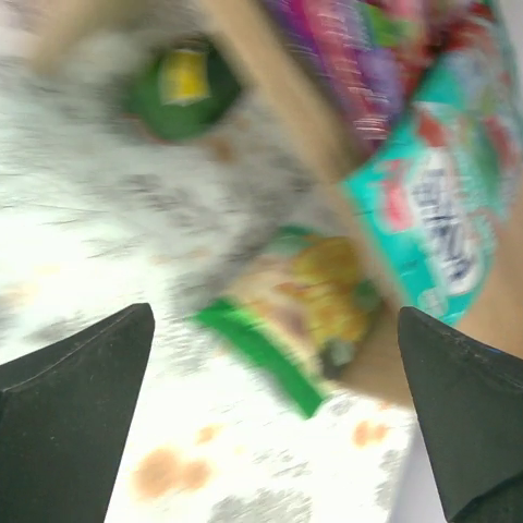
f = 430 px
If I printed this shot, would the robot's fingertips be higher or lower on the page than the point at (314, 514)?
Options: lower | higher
higher
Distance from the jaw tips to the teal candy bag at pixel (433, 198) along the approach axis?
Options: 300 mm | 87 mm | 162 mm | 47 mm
87 mm
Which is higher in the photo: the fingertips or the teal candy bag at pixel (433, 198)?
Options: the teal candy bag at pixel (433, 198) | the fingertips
the teal candy bag at pixel (433, 198)
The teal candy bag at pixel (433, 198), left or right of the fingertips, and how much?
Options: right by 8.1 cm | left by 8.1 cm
right by 8.1 cm
